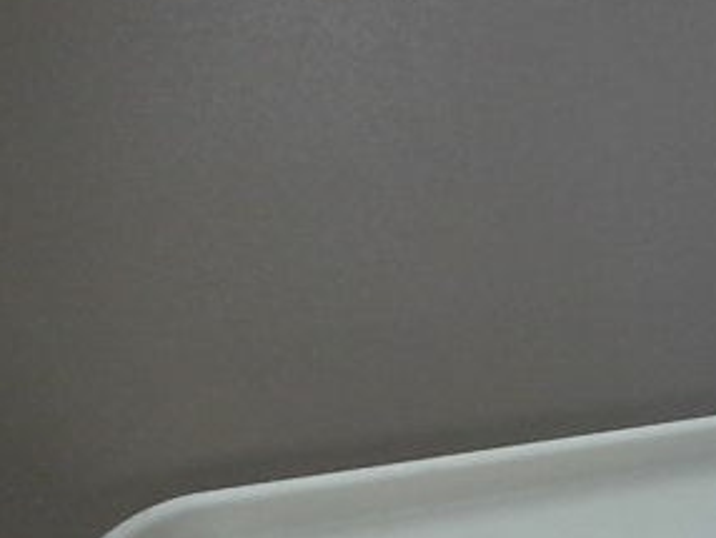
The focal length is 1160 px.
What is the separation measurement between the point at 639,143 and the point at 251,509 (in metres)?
0.139

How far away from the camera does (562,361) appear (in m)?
0.269

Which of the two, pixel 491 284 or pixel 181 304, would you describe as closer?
pixel 181 304

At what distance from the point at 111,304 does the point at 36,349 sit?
0.017 meters

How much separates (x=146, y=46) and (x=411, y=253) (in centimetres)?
7.5

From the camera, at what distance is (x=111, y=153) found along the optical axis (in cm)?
25.2

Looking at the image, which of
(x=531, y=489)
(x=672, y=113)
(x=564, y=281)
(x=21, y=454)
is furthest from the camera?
(x=672, y=113)

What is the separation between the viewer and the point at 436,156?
0.905ft

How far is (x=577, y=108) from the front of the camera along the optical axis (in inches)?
11.52

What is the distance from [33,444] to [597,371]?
126 millimetres

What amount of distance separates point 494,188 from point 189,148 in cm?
7.3

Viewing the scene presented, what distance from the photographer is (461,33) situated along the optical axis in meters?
0.289

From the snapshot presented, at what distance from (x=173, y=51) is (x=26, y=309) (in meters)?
0.067

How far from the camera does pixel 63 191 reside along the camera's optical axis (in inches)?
9.70

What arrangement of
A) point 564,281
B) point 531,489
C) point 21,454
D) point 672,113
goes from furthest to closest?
point 672,113
point 564,281
point 531,489
point 21,454

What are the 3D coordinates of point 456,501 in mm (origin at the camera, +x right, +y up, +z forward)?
(21, -50, 249)

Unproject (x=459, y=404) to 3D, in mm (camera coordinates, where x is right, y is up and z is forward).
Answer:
(23, -30, 258)

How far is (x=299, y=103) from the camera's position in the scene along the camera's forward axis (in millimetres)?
269

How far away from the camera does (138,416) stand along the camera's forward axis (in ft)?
0.777

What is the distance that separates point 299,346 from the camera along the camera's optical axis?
0.251 metres

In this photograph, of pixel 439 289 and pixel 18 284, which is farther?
pixel 439 289

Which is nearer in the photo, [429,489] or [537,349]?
[429,489]

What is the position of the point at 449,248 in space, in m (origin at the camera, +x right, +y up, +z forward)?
(0.021, 0.005, 0.269)
